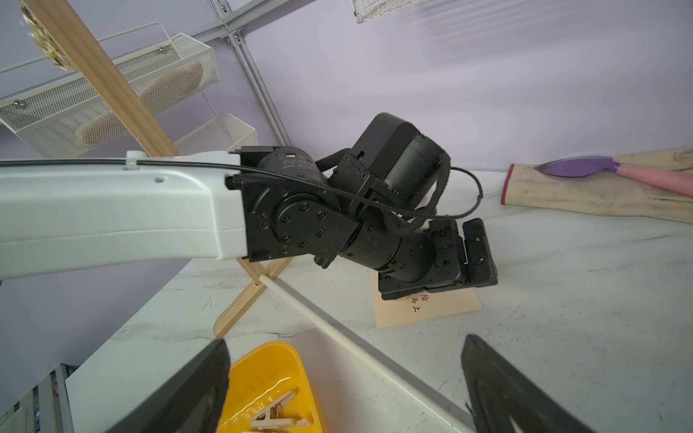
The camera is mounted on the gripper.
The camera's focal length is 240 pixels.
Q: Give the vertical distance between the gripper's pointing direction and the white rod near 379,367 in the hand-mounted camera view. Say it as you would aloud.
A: two hundred one millimetres down
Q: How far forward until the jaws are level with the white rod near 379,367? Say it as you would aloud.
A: one hundred twenty-two millimetres
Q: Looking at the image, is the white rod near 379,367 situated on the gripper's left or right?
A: right
